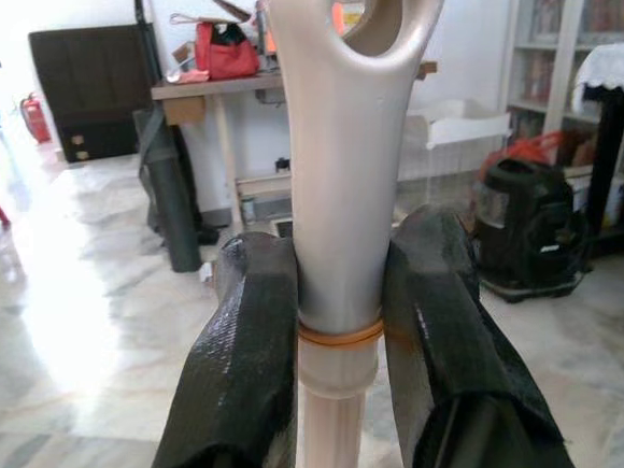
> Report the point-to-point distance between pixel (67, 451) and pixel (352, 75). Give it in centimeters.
127.3
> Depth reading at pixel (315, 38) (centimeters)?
6.4
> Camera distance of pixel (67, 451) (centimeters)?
105.2
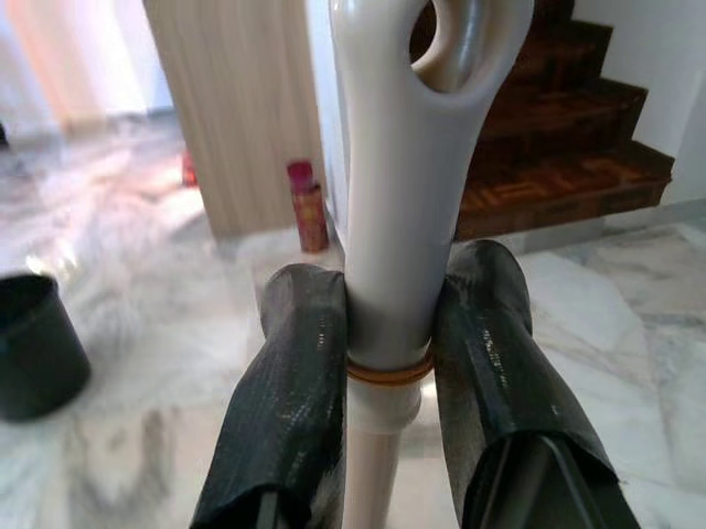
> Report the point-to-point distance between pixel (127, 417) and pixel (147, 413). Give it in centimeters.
4.5
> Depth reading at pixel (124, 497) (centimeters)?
89.9
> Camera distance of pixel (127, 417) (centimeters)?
105.3
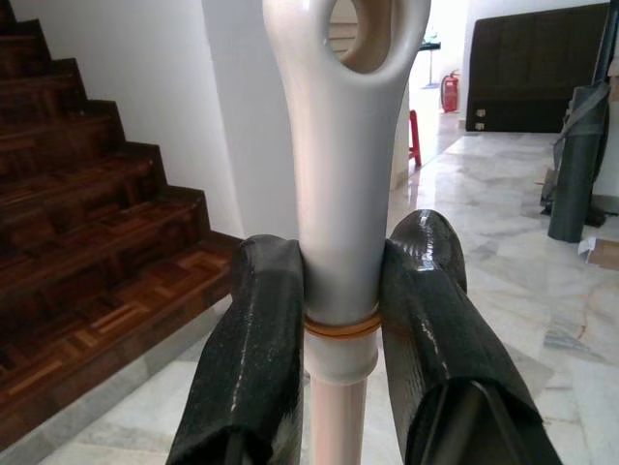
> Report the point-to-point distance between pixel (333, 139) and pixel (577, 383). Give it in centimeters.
125.6
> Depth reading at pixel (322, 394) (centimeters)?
11.6
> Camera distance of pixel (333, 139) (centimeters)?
7.4
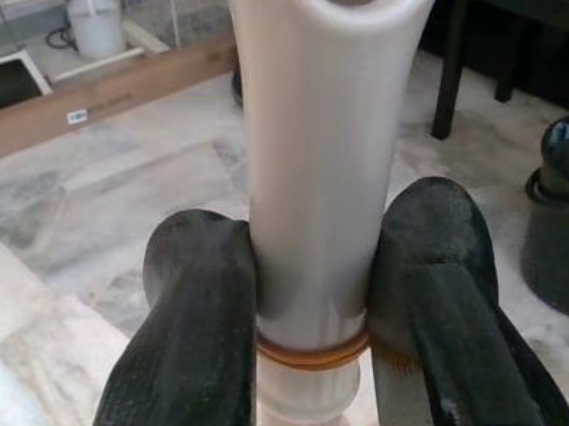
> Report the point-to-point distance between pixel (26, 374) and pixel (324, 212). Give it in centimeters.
104.8
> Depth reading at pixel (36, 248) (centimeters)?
121.1
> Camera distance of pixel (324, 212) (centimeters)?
8.1
